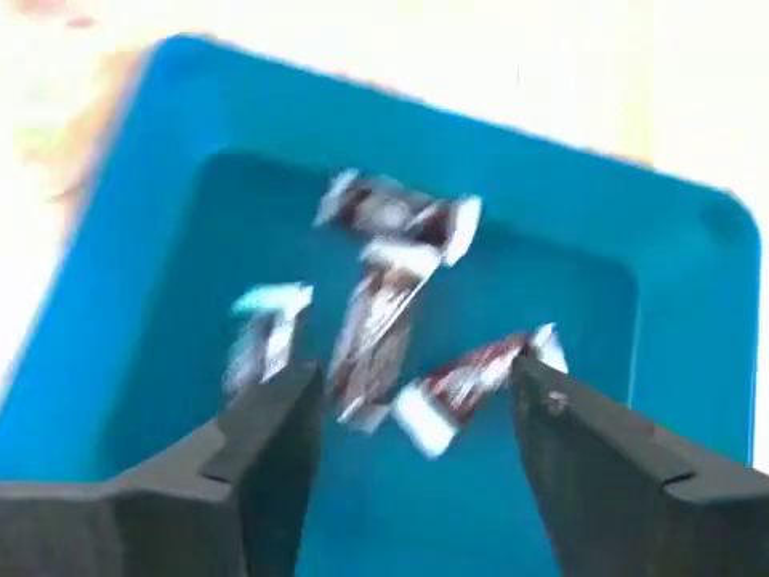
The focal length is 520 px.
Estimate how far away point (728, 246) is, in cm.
22.0
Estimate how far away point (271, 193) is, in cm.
25.8
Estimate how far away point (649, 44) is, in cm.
31.6
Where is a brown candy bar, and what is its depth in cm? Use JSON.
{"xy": [441, 398], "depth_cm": 23.9}
